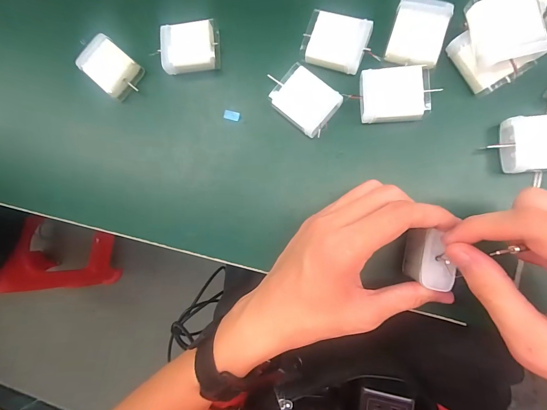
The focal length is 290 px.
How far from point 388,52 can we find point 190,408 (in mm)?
358

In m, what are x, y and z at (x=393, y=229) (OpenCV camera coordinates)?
(0.072, 0.015, 0.176)

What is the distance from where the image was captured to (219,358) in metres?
0.226

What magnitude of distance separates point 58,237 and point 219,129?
1083 millimetres

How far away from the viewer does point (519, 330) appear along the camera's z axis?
0.153 m

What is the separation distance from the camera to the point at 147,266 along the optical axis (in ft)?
3.675

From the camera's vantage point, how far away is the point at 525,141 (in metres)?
0.214

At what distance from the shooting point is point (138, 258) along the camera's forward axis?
1.076 metres

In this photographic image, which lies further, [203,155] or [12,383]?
[12,383]

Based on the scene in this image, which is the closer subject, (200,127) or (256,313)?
(256,313)

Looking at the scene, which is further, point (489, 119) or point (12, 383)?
point (12, 383)

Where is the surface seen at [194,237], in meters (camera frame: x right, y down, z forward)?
(-0.074, 0.030, 0.272)

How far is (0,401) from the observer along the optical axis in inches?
39.17

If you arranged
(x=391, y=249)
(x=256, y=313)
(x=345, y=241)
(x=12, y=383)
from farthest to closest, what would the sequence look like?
(x=12, y=383), (x=391, y=249), (x=256, y=313), (x=345, y=241)

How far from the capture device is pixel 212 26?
0.273 m

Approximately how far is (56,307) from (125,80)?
3.647 feet

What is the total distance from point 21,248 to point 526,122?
36.39 inches

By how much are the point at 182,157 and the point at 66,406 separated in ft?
4.382

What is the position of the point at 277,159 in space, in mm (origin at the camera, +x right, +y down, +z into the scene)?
(3, -42, 265)

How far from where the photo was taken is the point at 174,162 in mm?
281

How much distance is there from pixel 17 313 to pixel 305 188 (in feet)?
4.121

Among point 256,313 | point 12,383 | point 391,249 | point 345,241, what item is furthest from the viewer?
point 12,383

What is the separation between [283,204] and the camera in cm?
26.3
